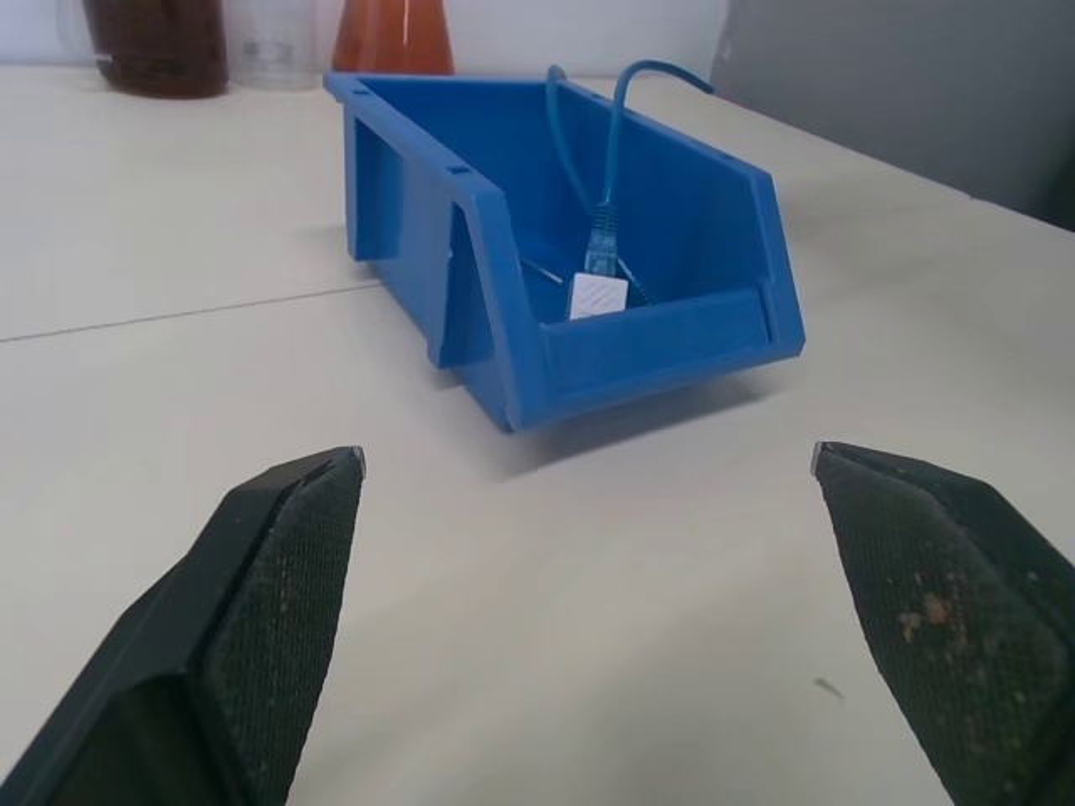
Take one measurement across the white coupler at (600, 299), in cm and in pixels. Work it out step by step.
True size ≈ 2.1 cm
Edge pixels: (570, 295), (625, 303)
Size in pixels = sqrt((625 - 570)^2 + (303 - 295)^2) = 56 px
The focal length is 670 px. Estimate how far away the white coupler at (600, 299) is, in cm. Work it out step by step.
Distance from the camera = focal length * true size / size in pixels = 670 * 2.1 / 56 = 25.1 cm
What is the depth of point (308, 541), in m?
0.079
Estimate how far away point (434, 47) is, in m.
0.538
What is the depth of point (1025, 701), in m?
0.060
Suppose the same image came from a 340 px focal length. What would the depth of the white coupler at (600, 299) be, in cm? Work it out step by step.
Distance from the camera = focal length * true size / size in pixels = 340 * 2.1 / 56 = 12.8 cm
